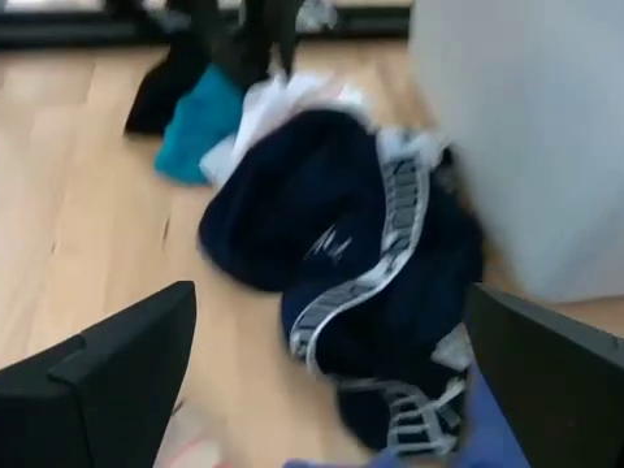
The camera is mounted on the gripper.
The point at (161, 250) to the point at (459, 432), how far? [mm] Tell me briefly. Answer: A string stretched from the point at (161, 250) to the point at (459, 432) would measure 257 millimeters.
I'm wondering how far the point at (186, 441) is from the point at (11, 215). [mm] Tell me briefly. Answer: The real-world distance between the point at (11, 215) and the point at (186, 441) is approximately 256 millimeters.
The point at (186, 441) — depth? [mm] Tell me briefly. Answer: In camera coordinates, the point at (186, 441) has a depth of 255 millimeters.
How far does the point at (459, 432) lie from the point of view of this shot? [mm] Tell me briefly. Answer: From the viewpoint of this photo, the point at (459, 432) is 265 millimeters away.
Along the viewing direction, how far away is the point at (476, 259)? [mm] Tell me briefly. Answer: Along the camera's viewing axis, the point at (476, 259) is 309 millimeters out.
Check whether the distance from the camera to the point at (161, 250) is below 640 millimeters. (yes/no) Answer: yes
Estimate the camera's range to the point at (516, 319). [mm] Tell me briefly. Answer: The camera sees the point at (516, 319) at a depth of 87 millimeters.
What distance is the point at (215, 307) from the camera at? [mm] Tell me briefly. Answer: The z-distance from the camera to the point at (215, 307) is 319 millimeters.
